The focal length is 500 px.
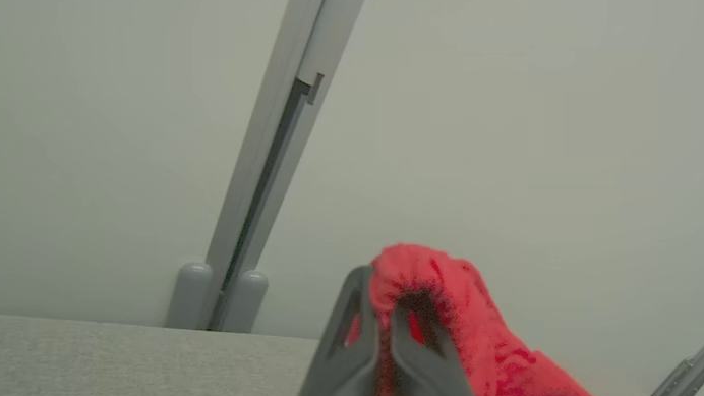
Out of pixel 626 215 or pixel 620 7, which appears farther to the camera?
pixel 626 215

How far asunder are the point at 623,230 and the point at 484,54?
40.2 centimetres

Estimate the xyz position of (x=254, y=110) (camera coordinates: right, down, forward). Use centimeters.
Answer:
(-9.8, -8.8, 52.9)

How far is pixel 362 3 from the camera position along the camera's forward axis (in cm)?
50.7

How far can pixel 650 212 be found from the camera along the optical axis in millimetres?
748

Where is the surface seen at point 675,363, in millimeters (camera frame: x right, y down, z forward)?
(714, 365, 1002)

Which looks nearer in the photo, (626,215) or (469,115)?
(469,115)

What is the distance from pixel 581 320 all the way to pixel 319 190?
556 millimetres

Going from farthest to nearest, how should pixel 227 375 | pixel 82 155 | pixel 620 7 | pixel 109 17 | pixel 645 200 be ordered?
pixel 645 200 > pixel 620 7 > pixel 82 155 > pixel 109 17 > pixel 227 375

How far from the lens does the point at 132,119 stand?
50.0 centimetres

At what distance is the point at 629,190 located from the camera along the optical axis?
2.347 feet

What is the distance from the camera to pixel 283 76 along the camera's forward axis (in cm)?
52.2

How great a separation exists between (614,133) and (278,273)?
1.605ft

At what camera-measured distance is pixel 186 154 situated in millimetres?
529

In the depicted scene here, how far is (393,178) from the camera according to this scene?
611mm

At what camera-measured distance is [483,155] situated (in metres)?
0.624

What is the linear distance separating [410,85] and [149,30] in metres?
0.261

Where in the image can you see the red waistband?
[422, 269]
